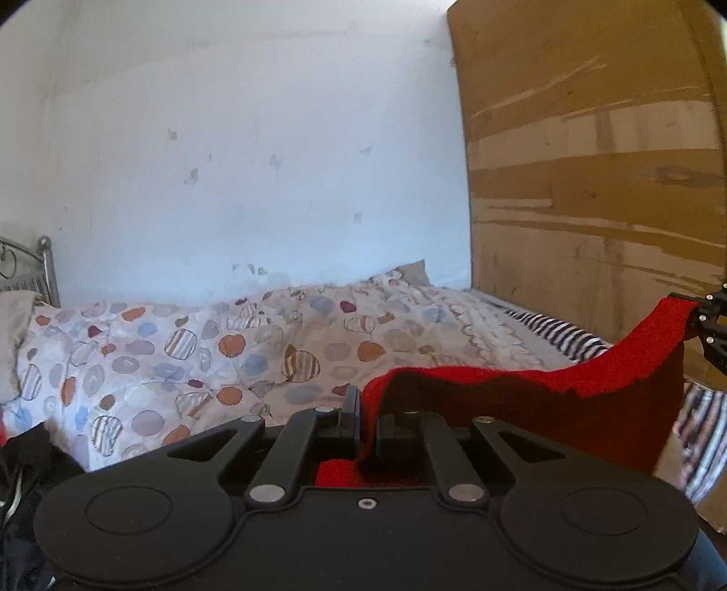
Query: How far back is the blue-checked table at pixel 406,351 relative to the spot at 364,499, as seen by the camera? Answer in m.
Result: No blue-checked table in view, so I can't say.
Query: If I'm looking through this camera, how far away is the spot at 325,573? Answer in m.
Result: About 0.040 m.
Query: Where in the image can you see the patterned bed?
Result: 191,345
